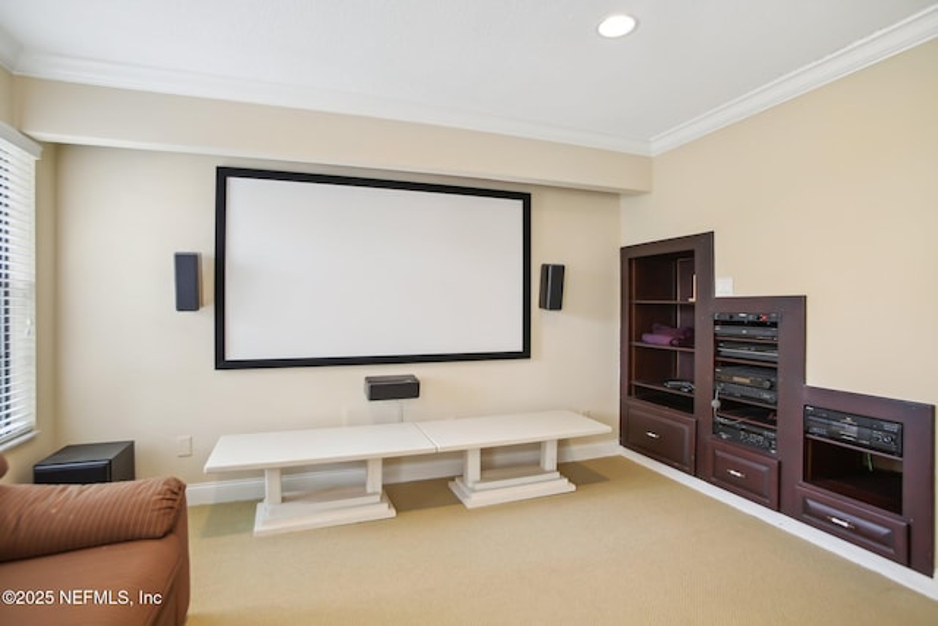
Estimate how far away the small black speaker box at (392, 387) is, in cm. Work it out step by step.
Edge pixels: (364, 388), (420, 386)
True size ~ 38.5 cm
Size in the image = sqrt((420 - 364)**2 + (388 - 386)**2) = 56 px
Focal length ~ 470 px
Depth = focal length * true size / size in the image = 470 * 38.5 / 56 = 323.1 cm
